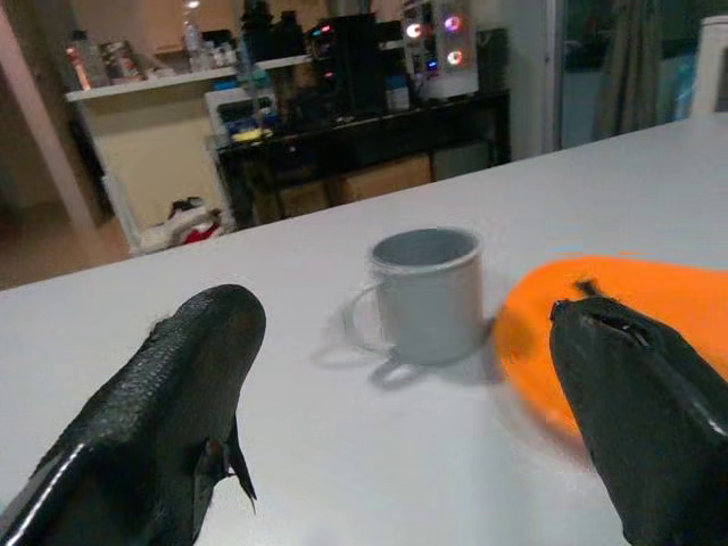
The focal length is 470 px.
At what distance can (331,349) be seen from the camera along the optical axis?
0.364 metres

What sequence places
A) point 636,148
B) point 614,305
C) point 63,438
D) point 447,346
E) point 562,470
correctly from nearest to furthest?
1. point 63,438
2. point 614,305
3. point 562,470
4. point 447,346
5. point 636,148

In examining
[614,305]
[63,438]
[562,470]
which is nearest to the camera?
[63,438]

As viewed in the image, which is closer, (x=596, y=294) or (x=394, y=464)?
(x=394, y=464)

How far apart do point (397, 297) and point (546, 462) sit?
127 millimetres

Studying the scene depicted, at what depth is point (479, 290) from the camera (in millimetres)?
327

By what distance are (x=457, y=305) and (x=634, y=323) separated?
0.237 meters

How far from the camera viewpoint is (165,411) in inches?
2.49

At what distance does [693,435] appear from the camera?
0.063 m

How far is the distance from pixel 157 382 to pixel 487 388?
0.265 meters

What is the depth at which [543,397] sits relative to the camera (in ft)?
0.859

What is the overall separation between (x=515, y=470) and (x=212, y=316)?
8.38 inches

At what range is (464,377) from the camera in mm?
314

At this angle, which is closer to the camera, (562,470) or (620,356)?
(620,356)

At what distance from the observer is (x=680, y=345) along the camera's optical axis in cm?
6.9

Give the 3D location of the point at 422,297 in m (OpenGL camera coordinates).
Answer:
(0.035, -0.017, -0.300)

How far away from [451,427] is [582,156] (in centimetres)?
72.3

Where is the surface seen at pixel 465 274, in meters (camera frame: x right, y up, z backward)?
(0.064, -0.002, -0.306)

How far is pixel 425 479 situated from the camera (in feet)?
0.799

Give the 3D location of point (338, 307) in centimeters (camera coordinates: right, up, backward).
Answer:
(-2.7, -3.3, -42.1)

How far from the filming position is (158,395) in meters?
0.063

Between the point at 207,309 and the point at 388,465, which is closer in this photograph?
the point at 207,309

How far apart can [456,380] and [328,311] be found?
0.149 meters
